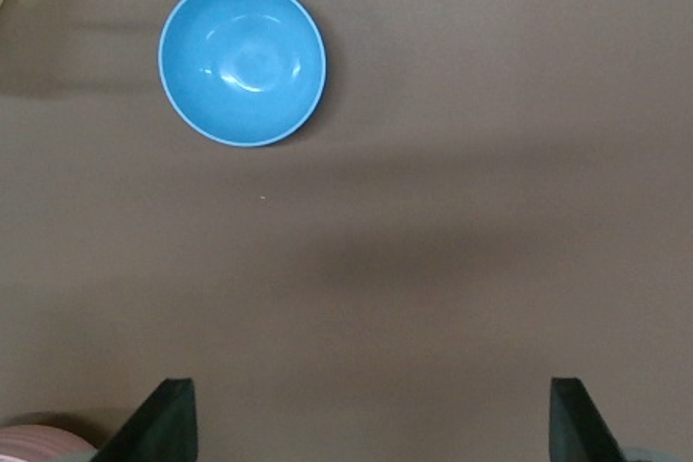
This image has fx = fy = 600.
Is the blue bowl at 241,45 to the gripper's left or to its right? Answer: Left.
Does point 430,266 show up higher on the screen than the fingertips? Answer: Yes.
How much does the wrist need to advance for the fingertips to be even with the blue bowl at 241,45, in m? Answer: About 0.36 metres.
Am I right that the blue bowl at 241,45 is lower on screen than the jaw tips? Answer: No.
